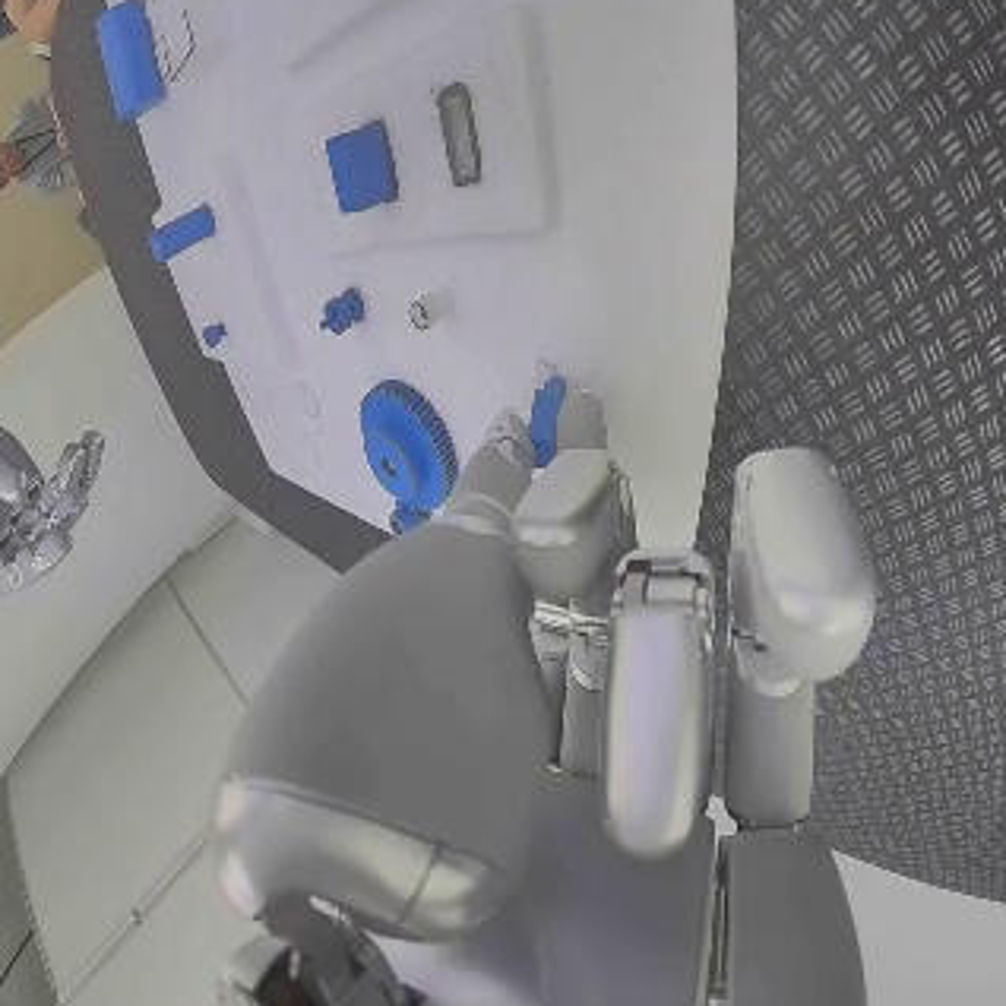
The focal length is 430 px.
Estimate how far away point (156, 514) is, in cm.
111.3
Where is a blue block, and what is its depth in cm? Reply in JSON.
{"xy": [362, 166], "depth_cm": 11.6}
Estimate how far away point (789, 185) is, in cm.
8.0
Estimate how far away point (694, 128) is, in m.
0.081
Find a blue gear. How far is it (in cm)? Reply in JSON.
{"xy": [409, 450], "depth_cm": 19.6}
